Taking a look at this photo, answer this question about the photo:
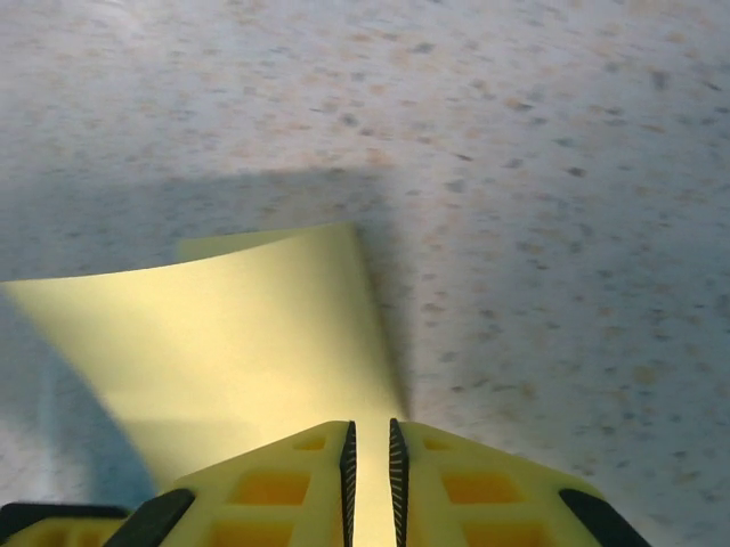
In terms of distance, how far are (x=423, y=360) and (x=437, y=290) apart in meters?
0.02

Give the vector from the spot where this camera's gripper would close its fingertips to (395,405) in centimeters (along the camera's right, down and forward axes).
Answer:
(0.6, -0.1, 2.6)

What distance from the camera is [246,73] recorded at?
0.15 m

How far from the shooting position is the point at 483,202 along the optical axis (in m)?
0.11

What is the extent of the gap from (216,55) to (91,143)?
0.286 feet

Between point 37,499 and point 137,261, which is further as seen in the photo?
point 37,499

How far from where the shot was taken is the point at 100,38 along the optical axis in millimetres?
203

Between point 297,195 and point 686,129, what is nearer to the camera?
point 686,129

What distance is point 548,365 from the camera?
10.0 cm

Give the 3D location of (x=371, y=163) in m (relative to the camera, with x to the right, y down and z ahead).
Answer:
(0.001, -0.032, 0.126)

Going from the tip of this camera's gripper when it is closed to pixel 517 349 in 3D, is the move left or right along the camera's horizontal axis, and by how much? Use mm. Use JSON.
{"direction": "right", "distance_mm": 34}

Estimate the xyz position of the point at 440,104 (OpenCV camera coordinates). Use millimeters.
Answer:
(19, -45, 115)

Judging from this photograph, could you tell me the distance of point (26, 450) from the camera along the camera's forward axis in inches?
9.10

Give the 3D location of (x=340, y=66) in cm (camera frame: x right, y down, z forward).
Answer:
(-0.8, -6.3, 13.2)

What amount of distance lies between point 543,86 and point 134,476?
20.2cm

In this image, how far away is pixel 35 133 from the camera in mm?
234

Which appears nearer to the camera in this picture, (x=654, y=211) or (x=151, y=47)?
(x=654, y=211)

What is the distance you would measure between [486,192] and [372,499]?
0.09 metres

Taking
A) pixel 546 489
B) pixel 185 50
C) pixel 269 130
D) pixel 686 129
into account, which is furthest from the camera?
pixel 185 50

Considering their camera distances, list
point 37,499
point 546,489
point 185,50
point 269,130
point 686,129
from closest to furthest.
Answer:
point 546,489, point 686,129, point 269,130, point 185,50, point 37,499

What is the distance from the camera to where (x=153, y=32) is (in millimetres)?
182

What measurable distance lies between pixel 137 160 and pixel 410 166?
0.13 m

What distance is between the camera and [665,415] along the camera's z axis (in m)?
0.09

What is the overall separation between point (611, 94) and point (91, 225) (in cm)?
20.9

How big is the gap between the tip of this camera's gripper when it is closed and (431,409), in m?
0.03

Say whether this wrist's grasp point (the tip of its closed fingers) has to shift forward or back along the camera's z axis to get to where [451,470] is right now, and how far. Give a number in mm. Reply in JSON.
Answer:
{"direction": "back", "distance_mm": 23}

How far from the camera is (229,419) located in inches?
5.16
